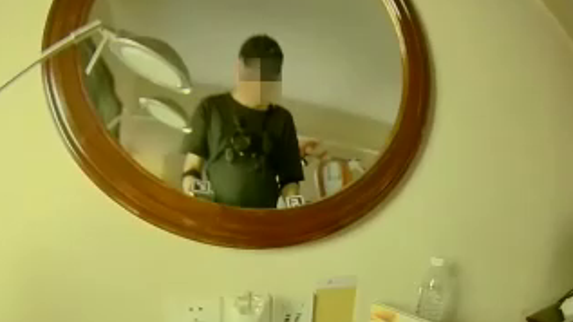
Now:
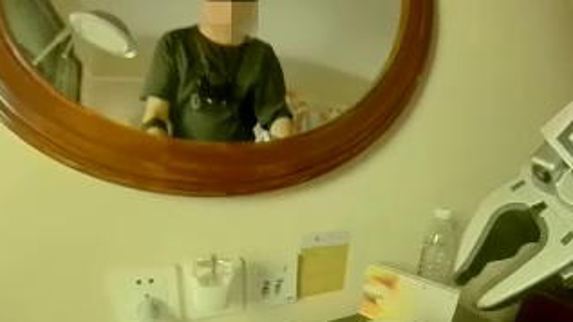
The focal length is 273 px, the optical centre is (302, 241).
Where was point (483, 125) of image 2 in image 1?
[479, 181]
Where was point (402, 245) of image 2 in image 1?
[402, 288]
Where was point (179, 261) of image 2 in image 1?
[223, 295]
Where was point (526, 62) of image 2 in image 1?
[524, 117]
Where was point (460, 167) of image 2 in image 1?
[456, 220]
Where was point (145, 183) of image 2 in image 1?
[203, 237]
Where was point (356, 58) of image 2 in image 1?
[364, 138]
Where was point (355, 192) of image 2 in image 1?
[361, 245]
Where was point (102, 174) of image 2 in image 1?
[172, 228]
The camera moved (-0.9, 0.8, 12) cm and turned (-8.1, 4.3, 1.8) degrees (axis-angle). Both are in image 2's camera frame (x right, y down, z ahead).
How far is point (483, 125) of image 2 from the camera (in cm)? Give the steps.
Match in image 1: (479, 181)
Lens distortion: too large to triangulate
Depth ≈ 61.7 cm
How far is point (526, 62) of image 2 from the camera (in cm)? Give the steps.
Match in image 1: (524, 117)
Lens distortion: too large to triangulate
Depth ≈ 68.0 cm
